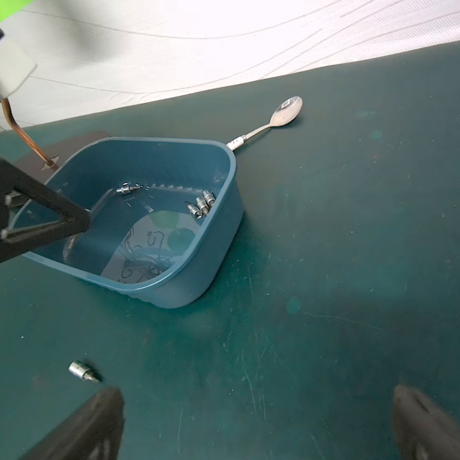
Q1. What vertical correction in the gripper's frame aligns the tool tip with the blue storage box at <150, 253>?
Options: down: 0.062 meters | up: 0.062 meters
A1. down: 0.062 meters

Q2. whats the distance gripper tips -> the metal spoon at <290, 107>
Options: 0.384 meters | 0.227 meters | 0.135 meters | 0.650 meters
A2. 0.384 meters

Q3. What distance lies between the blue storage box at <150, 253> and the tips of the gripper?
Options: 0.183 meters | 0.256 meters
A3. 0.256 meters

